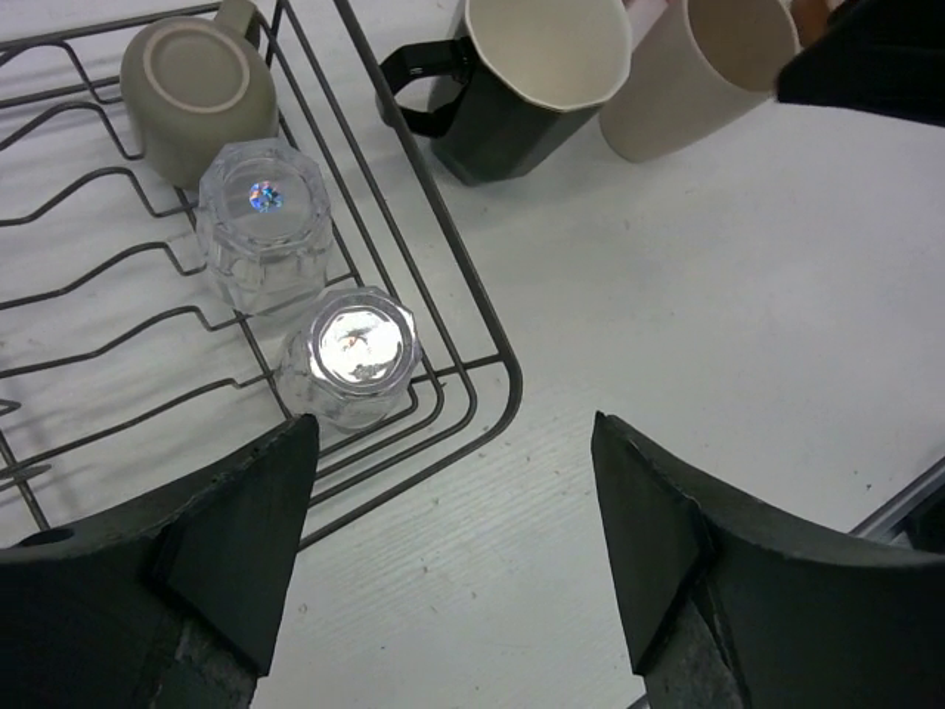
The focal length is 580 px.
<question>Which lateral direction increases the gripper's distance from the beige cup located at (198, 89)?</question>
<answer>right</answer>
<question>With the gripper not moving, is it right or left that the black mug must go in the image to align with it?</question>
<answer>left</answer>
